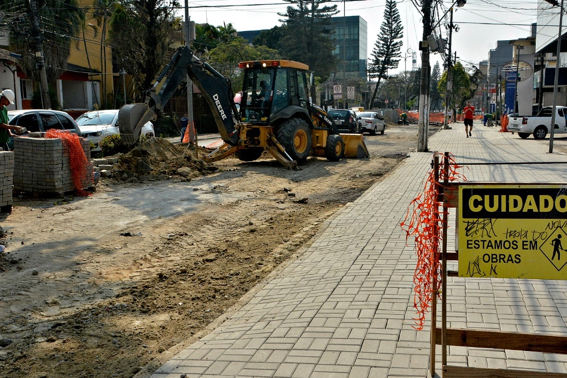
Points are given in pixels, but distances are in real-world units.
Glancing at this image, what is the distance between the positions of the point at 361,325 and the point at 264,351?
0.91 metres

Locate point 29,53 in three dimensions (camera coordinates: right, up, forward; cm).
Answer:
(-1504, 805, 3672)

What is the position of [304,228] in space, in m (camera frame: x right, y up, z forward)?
(0.36, -0.68, 10.75)

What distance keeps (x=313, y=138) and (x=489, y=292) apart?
588 inches

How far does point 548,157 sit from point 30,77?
101 ft

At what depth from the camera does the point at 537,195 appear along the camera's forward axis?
3463 mm

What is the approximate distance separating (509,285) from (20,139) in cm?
972

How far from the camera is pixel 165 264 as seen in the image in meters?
8.23

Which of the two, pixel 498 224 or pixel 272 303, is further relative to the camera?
pixel 272 303

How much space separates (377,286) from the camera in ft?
20.6

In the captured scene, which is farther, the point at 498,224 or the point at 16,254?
the point at 16,254

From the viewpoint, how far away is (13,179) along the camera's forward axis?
12.4 metres

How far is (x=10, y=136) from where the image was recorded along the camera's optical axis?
13673 mm

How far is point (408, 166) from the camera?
19471mm

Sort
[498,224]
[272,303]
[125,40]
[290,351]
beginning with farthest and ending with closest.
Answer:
[125,40] > [272,303] > [290,351] > [498,224]

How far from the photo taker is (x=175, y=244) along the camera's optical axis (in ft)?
30.5

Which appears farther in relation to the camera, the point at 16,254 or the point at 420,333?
the point at 16,254

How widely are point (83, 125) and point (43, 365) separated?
1761cm

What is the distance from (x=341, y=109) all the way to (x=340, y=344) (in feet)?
113

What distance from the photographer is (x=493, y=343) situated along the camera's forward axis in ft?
12.9

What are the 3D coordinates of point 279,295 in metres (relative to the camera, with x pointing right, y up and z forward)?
(-0.05, -1.11, 6.38)

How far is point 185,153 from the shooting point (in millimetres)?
17439

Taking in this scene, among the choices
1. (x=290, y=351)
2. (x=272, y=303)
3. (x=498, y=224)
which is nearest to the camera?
(x=498, y=224)
